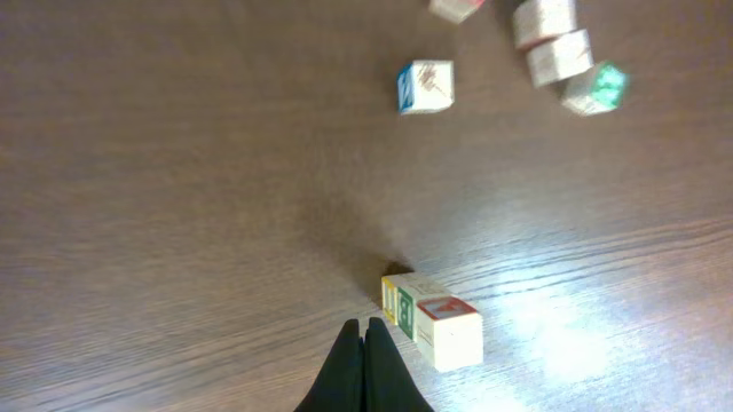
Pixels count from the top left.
gripper advance to level with the pale cube located at <543, 16>: 249 mm.
the pale cube located at <543, 16> horizontal side vs hand: Right.
vertical aim offset for the pale cube located at <543, 16>, gripper frame: Up: 79 mm.
